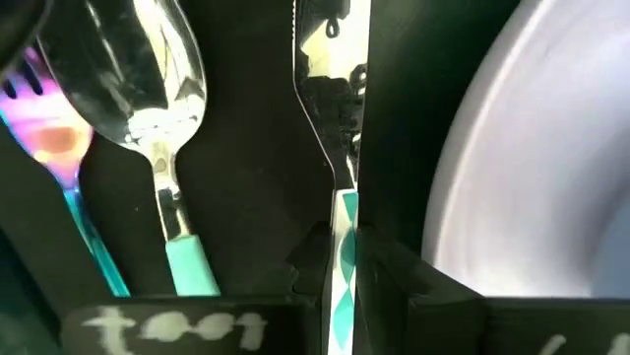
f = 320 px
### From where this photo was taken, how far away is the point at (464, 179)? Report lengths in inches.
Estimated at 3.7 inches.

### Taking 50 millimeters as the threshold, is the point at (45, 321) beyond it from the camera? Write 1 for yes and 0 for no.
1

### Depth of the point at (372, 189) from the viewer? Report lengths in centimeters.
Somewhere near 11.7 centimeters.

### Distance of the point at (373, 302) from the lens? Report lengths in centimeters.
Approximately 7.8 centimeters.

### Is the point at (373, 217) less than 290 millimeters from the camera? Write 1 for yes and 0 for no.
1

